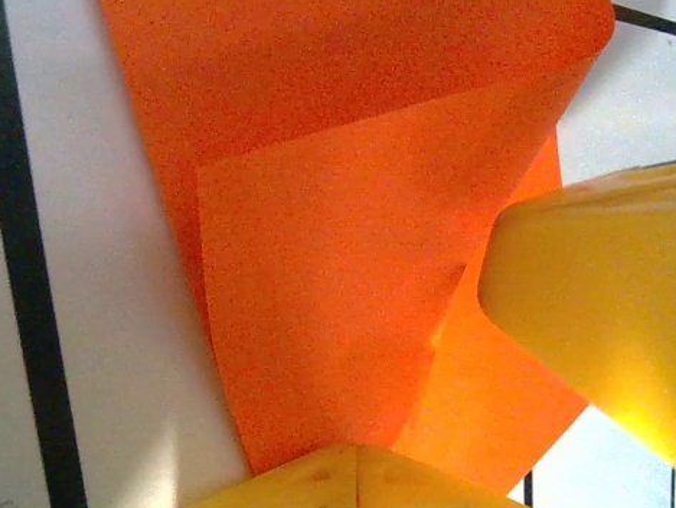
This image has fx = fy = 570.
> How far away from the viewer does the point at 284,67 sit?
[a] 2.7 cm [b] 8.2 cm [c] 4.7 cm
b
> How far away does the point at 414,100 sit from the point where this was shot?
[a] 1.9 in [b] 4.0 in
b
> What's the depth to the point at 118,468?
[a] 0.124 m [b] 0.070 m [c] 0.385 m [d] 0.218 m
b
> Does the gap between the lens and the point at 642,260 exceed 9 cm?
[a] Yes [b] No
b
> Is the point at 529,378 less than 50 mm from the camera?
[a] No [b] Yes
a
